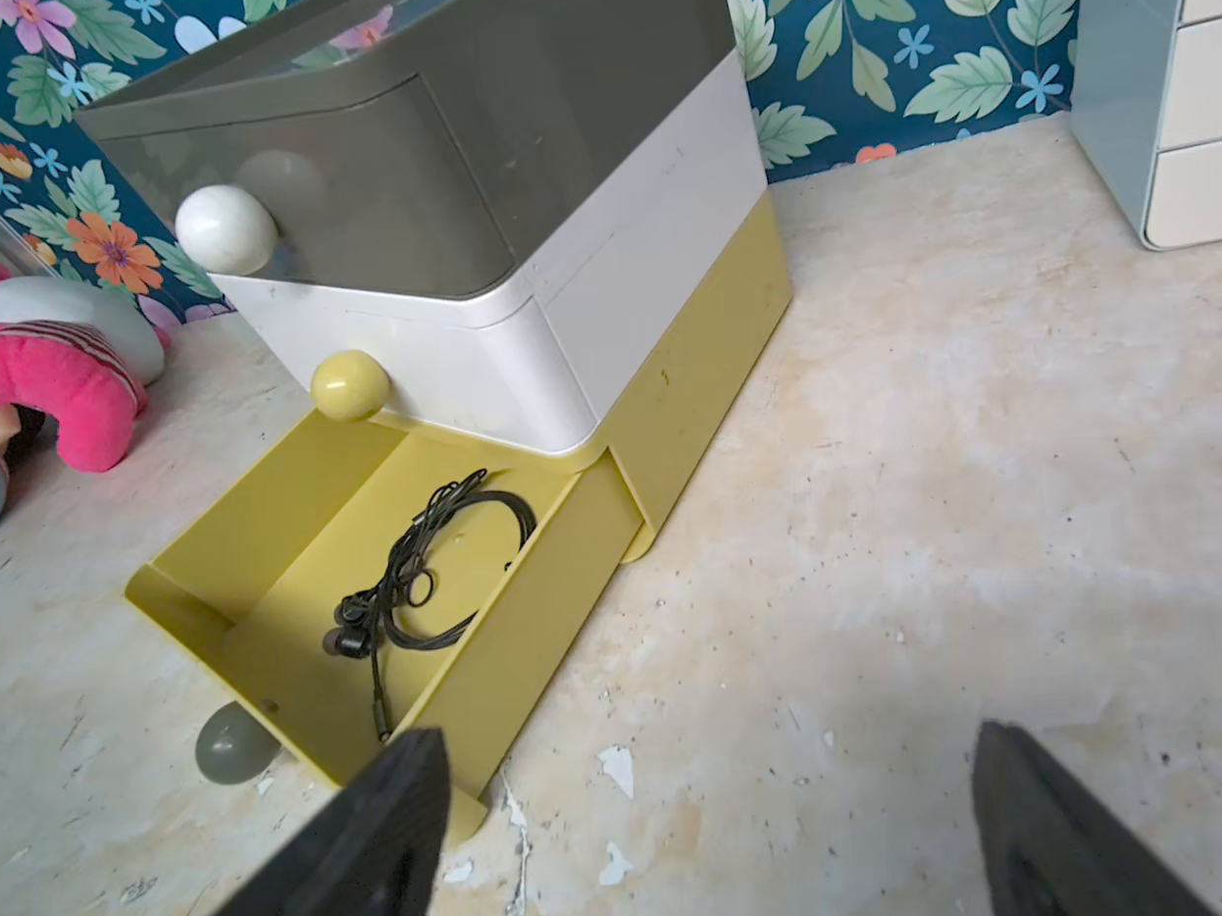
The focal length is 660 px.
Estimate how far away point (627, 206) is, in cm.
25.3
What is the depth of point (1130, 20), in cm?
33.2
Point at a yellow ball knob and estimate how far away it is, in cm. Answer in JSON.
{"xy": [350, 384], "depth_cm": 26.8}
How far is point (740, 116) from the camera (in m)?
0.33
